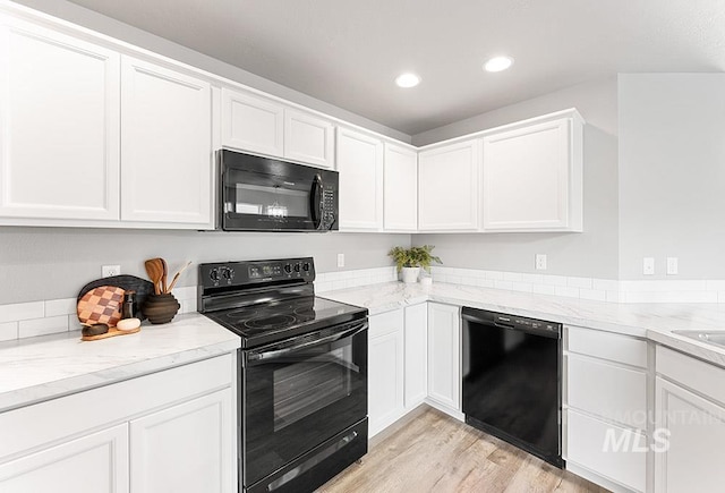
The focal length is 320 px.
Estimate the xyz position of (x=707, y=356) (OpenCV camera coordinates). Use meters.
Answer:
(1.46, 0.47, 1.37)

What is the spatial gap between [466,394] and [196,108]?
8.46 feet

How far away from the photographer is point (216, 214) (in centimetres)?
179

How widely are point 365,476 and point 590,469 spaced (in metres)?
1.31

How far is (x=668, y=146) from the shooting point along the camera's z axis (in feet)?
7.34

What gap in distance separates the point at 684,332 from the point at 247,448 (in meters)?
2.15

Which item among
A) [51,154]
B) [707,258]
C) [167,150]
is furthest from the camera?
[707,258]

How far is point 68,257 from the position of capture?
160 centimetres

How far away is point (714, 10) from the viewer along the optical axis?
1621 mm

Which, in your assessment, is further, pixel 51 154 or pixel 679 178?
pixel 679 178

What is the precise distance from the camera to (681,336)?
5.00 ft

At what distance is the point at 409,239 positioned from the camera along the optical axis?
11.7 ft

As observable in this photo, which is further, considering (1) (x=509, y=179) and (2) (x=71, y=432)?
(1) (x=509, y=179)

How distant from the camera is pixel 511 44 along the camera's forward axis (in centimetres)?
193

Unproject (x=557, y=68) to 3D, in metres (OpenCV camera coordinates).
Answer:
(1.33, -1.21, 2.20)

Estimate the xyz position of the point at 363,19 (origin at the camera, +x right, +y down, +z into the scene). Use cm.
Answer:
(0, -120, 172)

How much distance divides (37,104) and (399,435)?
2755 mm

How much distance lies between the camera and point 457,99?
8.79ft

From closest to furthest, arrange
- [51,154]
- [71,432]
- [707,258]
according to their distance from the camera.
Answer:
1. [71,432]
2. [51,154]
3. [707,258]

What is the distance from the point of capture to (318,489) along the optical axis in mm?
1875

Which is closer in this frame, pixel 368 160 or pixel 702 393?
pixel 702 393

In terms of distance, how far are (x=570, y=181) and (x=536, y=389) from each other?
1.40 meters

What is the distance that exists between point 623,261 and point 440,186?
1465mm
